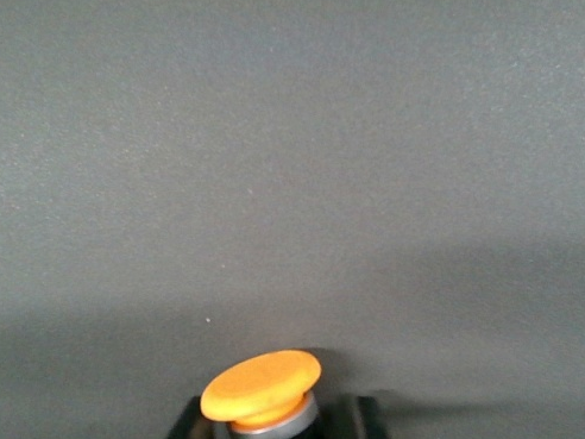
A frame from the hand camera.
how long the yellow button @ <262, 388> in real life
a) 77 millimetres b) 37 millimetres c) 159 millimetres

b)

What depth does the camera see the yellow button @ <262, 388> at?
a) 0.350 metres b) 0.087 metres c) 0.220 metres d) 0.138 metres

d)

